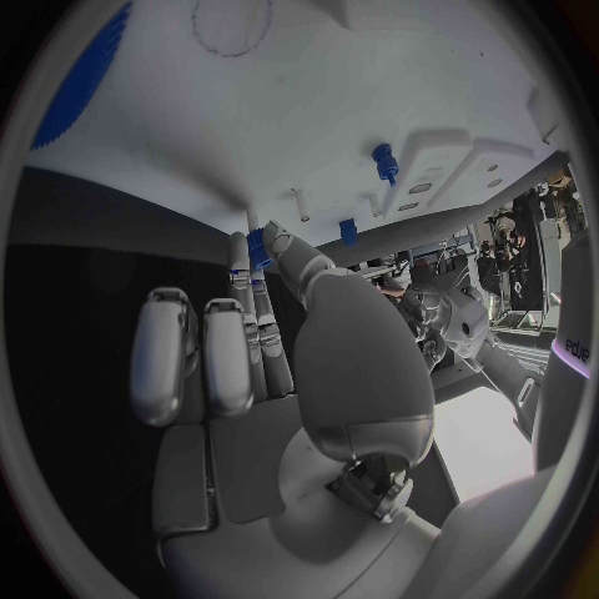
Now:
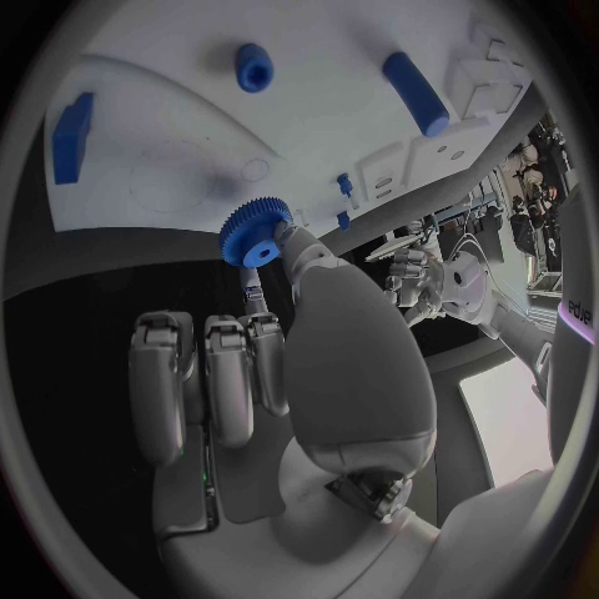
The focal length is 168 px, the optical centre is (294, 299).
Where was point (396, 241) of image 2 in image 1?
[368, 270]
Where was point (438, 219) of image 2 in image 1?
[413, 254]
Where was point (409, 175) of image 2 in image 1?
[444, 191]
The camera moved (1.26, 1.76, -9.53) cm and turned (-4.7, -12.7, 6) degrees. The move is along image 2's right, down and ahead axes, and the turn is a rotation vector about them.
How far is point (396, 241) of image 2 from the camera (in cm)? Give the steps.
Match in image 1: (368, 270)
Lens distortion: too large to triangulate
Depth by eye ~ 136.0 cm
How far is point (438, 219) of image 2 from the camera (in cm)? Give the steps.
Match in image 1: (413, 254)
Lens distortion: too large to triangulate
Depth by eye ~ 90.0 cm
